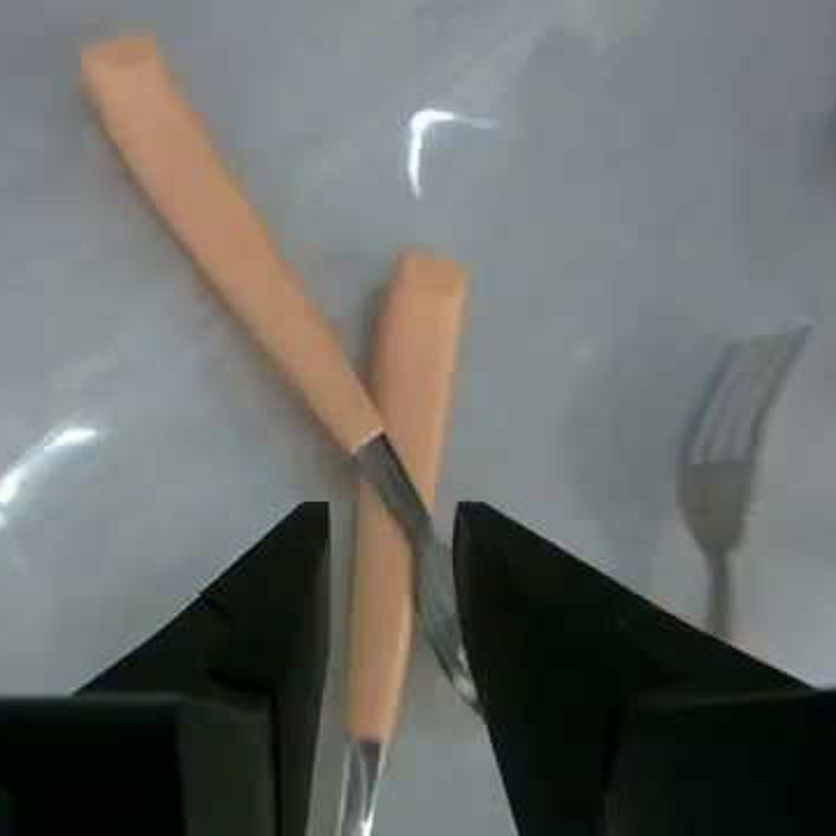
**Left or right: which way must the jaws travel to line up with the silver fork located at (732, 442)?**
Right

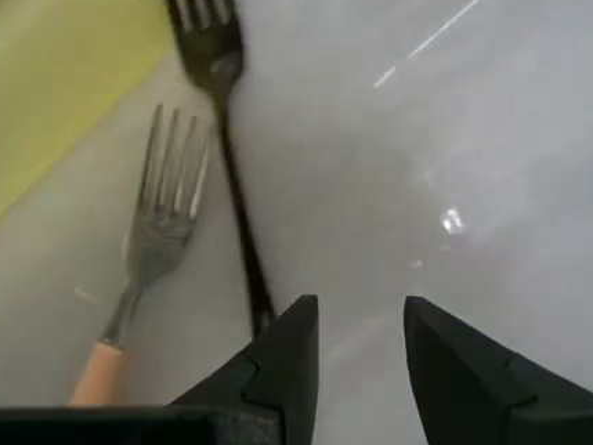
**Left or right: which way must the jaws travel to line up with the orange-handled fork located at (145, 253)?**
Left

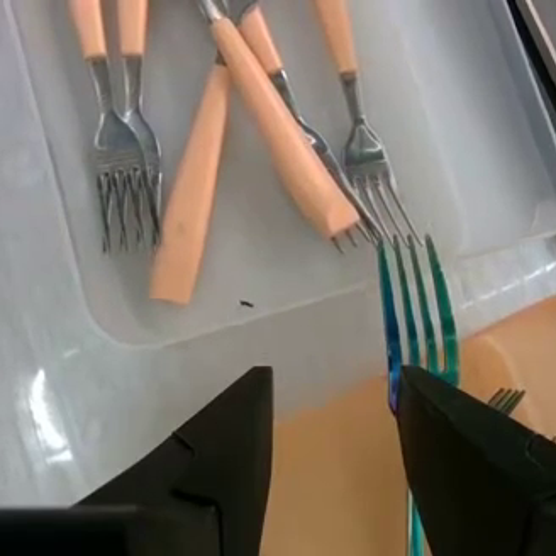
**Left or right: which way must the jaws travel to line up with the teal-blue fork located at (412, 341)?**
Right

